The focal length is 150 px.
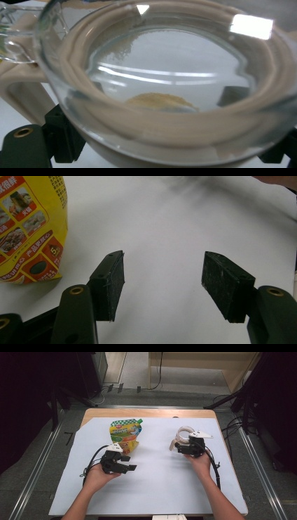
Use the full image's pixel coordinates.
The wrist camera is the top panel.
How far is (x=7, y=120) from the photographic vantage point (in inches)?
6.77

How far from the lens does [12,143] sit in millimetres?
57

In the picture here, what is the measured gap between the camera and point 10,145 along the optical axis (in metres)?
0.056

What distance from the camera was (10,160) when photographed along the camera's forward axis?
0.051 meters

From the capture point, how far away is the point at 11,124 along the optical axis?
0.550 feet

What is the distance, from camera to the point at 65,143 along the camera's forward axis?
67mm

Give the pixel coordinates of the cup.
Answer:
(168, 70)
